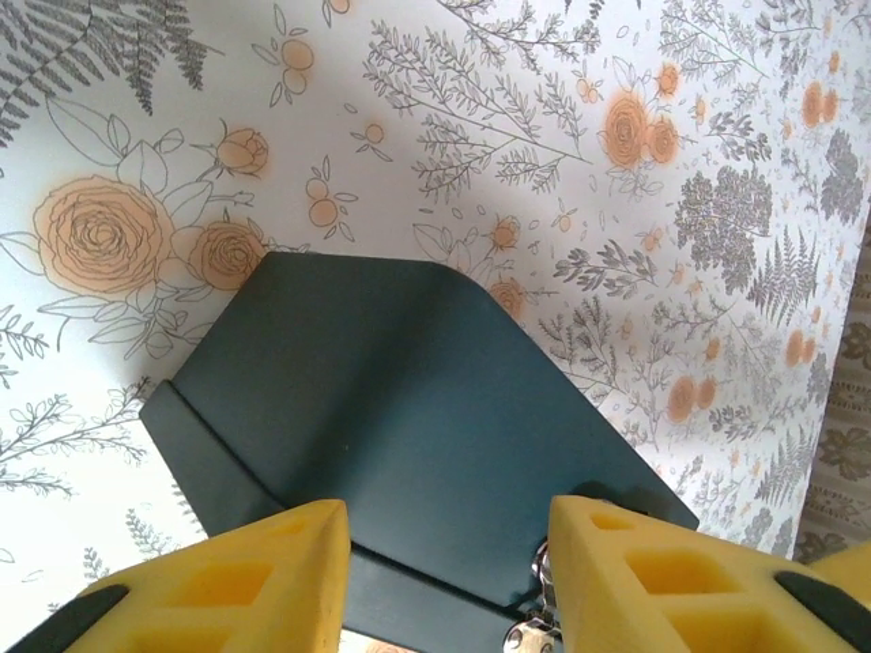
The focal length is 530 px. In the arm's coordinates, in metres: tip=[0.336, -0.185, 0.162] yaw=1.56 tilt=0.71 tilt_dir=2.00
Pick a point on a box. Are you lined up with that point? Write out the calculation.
Box: pixel (408, 408)
Spot straight below the gripper: (388, 480)
Offset right in the picture ≈ 0.007 m
Offset up in the picture ≈ 0.014 m
Picture right, in the arm's axes = (cos(yaw), sin(yaw)) = (cos(1.56), sin(1.56)) = (0.011, 1.000)
Picture up, in the arm's axes = (-sin(yaw), cos(yaw)) = (-1.000, 0.011)
Move = offset right × picture right + offset up × picture up = 0.007 × (0.011, 1.000) + 0.014 × (-1.000, 0.011) = (-0.014, 0.007) m
New position = tip + move = (0.336, -0.185) + (-0.014, 0.007) = (0.322, -0.178) m
Length of the move = √((-0.014)² + 0.007²) = 0.016 m
Lined up (within 0.02 m)? 0.016 < 0.02, so yes
